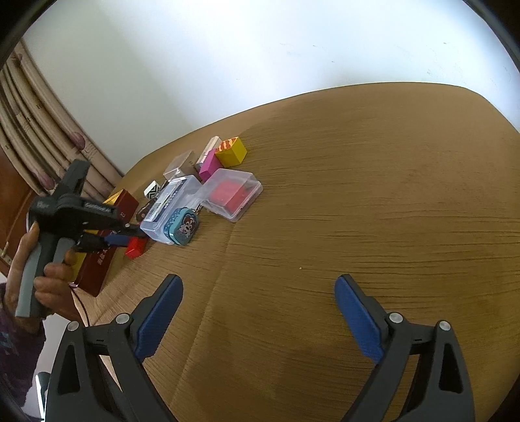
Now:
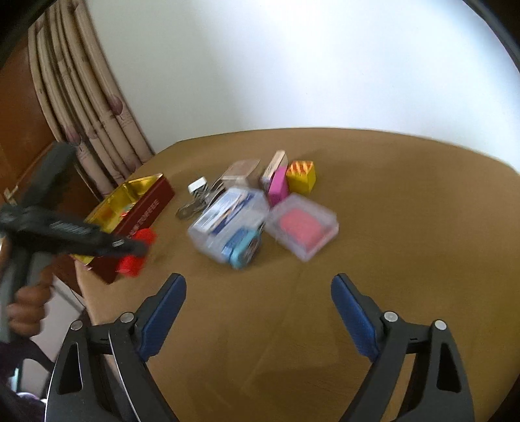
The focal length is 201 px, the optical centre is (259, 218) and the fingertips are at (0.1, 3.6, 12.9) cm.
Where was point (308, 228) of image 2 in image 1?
[233, 193]
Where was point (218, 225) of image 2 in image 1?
[159, 212]
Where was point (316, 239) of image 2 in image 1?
[241, 200]
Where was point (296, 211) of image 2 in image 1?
[223, 182]
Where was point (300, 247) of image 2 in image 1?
[226, 211]
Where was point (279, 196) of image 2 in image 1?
[208, 173]
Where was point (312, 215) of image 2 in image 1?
[237, 180]
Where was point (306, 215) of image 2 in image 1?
[232, 182]
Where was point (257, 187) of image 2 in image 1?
[192, 173]
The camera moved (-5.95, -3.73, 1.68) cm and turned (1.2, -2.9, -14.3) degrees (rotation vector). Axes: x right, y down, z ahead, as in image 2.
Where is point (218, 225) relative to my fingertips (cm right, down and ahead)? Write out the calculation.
Match in image 1: (159, 212)
Lens distortion: too large to triangulate
Estimated depth: about 20.7 cm
Right of the camera = (x - centre x) * depth / focal length = (218 - 259) * 20.7 / 201 = -4.2 cm
Down from the camera = (y - centre y) * depth / focal length = (225 - 218) * 20.7 / 201 = 0.7 cm
Offset = (right, down, depth) - fingertips = (-4.2, 0.7, 20.7) - (0.1, 3.6, 12.9) = (-4.3, -2.9, 7.8) cm
Between the fingers? no
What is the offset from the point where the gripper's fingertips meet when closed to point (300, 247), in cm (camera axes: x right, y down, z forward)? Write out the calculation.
Match in image 1: (226, 211)
Lens distortion: small
Without the rotation = (226, 211) rotated by (-1.2, 2.9, 14.3) degrees = (238, 209)
Shift in x = 238 - 300 = -62 px
Pixels from centre = 238 - 259 = -21 px
Depth = (focal length * move right - pixels from centre * move ahead) / shift = (201 * (-5.95) - (-21) * 1.68) / (-62) = (-1195.95 - (-35.28)) / (-62) = -1160.67 / (-62) = 18.7 cm
Right of the camera = (x - centre x) * depth / focal length = (300 - 259) * 18.7 / 201 = 3.8 cm
Down from the camera = (y - centre y) * depth / focal length = (247 - 218) * 18.7 / 201 = 2.7 cm
Offset = (right, down, depth) - fingertips = (3.8, 2.7, 18.7) - (0.1, 3.6, 12.9) = (3.7, -0.9, 5.8) cm
Between the fingers? no
